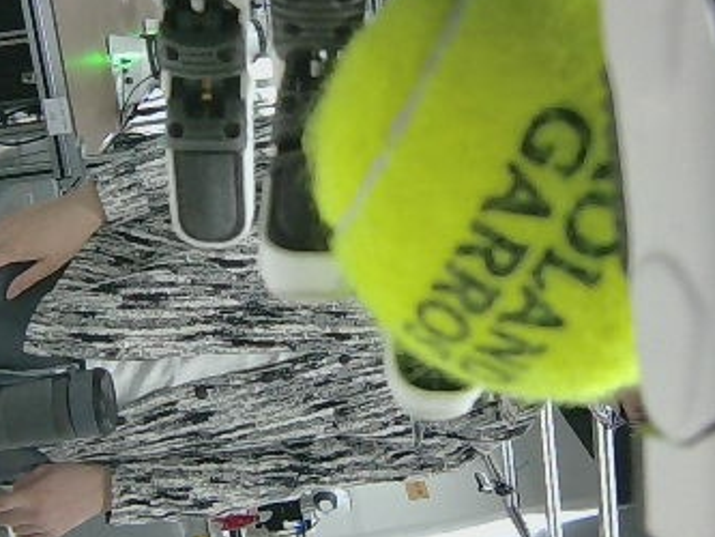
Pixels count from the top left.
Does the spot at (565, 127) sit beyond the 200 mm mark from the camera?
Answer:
No.
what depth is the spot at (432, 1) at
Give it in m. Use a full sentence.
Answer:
Looking through the camera, the spot at (432, 1) is about 0.099 m away.
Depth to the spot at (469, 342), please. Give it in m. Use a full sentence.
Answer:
The spot at (469, 342) lies at roughly 0.114 m from the camera.
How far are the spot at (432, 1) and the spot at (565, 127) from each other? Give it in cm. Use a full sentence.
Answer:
The segment joining the spot at (432, 1) and the spot at (565, 127) has a length of 1.8 cm.
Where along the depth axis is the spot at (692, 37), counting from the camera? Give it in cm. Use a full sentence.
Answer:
The estimated depth of the spot at (692, 37) from the camera is 6.9 cm.
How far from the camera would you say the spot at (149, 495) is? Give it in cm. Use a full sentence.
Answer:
The depth of the spot at (149, 495) is 129.3 cm.
